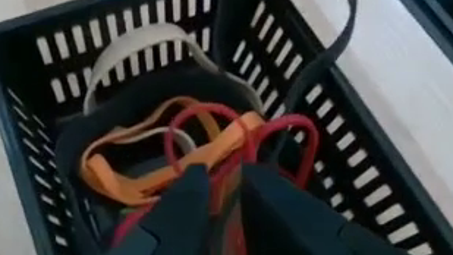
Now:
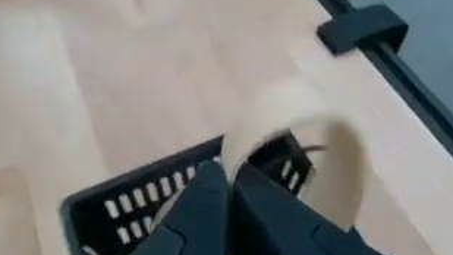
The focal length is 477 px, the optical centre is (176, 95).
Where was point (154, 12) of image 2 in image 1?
out of view
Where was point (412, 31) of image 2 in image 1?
out of view
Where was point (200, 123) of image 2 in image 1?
out of view
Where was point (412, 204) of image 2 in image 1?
[391, 88]
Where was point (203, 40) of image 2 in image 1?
out of view
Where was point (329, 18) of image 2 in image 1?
out of view
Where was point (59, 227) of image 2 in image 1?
out of view
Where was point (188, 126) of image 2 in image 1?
out of view
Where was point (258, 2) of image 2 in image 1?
out of view
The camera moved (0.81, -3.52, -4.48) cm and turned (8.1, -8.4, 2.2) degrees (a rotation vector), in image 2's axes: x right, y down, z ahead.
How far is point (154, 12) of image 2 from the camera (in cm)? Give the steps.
Match in image 1: out of view, so can't triangulate
Estimated depth ≈ 36.2 cm
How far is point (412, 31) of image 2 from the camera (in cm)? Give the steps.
Match in image 1: out of view, so can't triangulate
Estimated depth ≈ 134.6 cm
